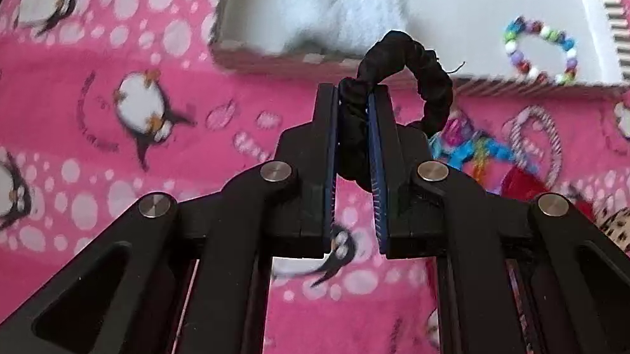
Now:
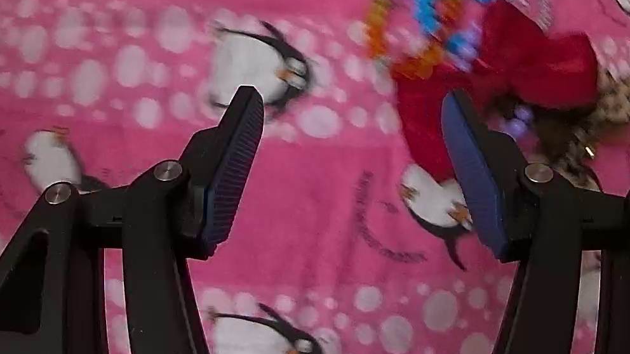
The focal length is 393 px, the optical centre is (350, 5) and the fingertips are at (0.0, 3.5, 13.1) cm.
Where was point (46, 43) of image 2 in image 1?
[99, 213]
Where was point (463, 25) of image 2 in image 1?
[485, 185]
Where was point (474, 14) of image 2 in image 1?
[496, 174]
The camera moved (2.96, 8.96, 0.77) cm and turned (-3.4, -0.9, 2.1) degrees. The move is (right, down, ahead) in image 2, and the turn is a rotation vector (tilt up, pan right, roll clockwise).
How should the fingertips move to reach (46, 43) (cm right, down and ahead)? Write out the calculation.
In image 1: (99, 213)
Lens distortion: too large to triangulate
Depth by eye ≈ 16.3 cm
Right of the camera ≈ -16.3 cm
Down from the camera ≈ 2.1 cm
Offset = (right, down, depth) - fingertips = (-16.3, 2.1, 16.3) - (0.0, 3.5, 13.1) = (-16.3, -1.4, 3.2) cm
Is that point where the fingertips would close? no
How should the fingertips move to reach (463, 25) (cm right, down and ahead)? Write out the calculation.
In image 1: (485, 185)
Lens distortion: too large to triangulate
Depth by eye ≈ 22.4 cm
Right of the camera ≈ 6.6 cm
Down from the camera ≈ 1.2 cm
Offset = (right, down, depth) - fingertips = (6.6, 1.2, 22.4) - (0.0, 3.5, 13.1) = (6.6, -2.3, 9.3) cm
Is that point where the fingertips would close? no
